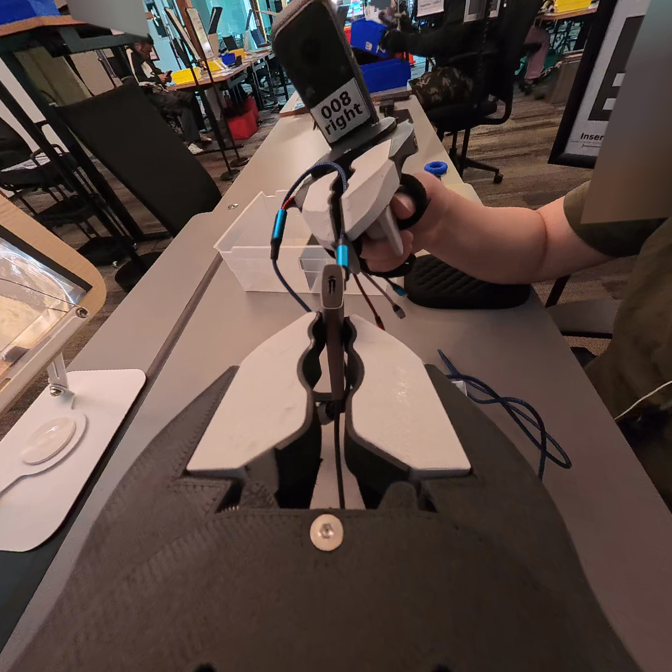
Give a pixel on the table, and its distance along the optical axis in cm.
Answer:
[472, 349], 38.4 cm

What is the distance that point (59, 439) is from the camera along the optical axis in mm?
362

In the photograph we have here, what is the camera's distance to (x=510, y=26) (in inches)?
60.53

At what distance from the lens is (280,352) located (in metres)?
0.101

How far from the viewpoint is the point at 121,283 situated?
6.047ft

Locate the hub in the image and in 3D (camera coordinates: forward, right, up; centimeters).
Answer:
[331, 291], at (10.7, -0.2, 1.7)

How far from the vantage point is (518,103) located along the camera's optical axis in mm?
3361

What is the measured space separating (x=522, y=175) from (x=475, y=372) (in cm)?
256.4

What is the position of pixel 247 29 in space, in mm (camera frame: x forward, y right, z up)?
(4619, -1442, 5015)

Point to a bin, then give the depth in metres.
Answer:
(250, 250), 0.444 metres

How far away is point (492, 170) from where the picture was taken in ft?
6.887

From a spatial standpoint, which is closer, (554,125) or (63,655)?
(63,655)

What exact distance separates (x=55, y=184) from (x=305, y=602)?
8.406 feet

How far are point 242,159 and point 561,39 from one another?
4230 millimetres

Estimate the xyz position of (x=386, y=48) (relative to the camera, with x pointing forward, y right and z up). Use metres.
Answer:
(1.532, 0.273, 1.560)

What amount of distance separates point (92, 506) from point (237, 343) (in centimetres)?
25.1

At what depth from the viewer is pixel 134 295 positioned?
0.581m

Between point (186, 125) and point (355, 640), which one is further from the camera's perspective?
point (186, 125)

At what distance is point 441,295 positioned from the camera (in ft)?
1.412

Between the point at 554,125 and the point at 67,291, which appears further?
the point at 554,125
